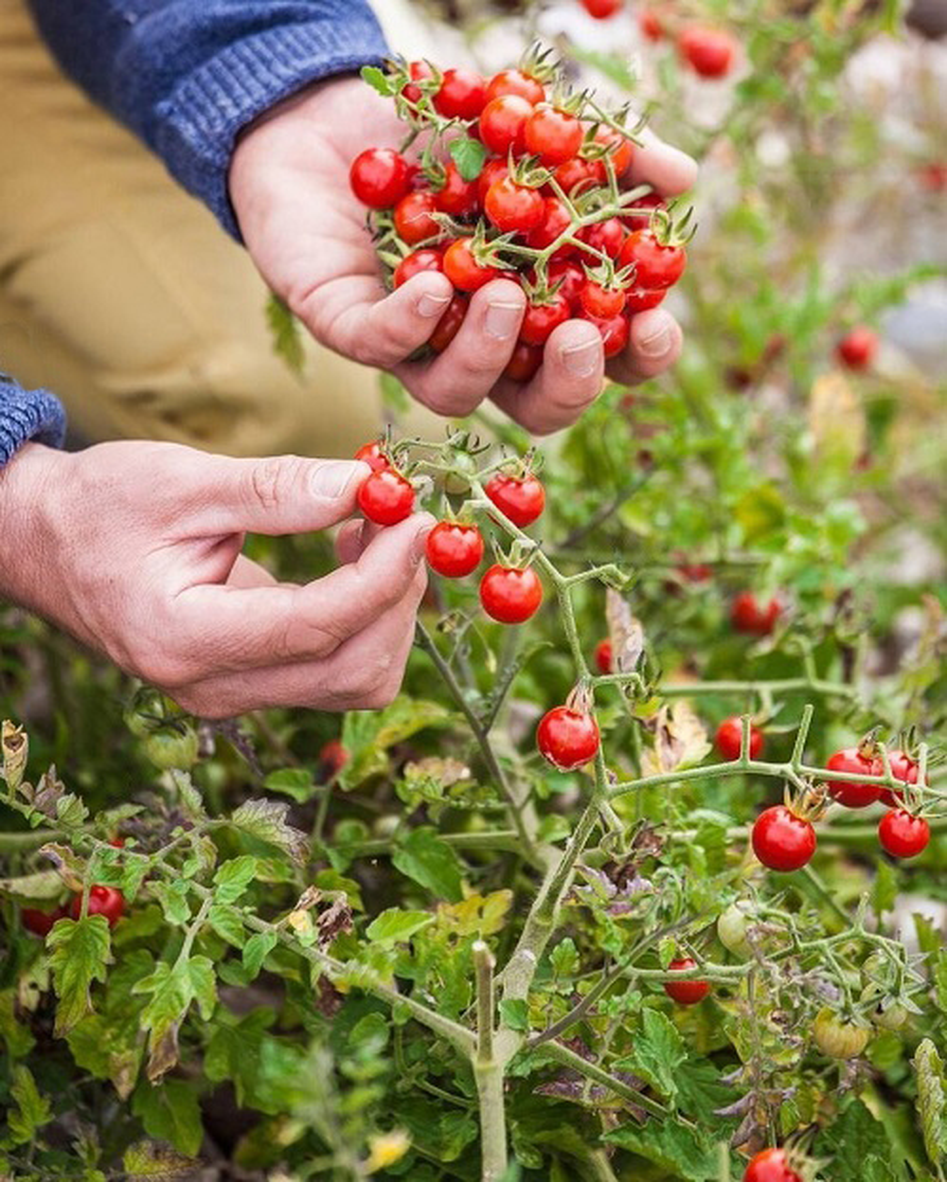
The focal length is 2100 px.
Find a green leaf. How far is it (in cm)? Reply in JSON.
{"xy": [76, 965], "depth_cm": 66.6}
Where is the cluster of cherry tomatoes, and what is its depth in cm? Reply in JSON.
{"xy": [518, 205], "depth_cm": 72.1}
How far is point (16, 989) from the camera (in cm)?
73.0
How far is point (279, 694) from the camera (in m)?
0.709
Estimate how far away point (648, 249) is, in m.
0.748
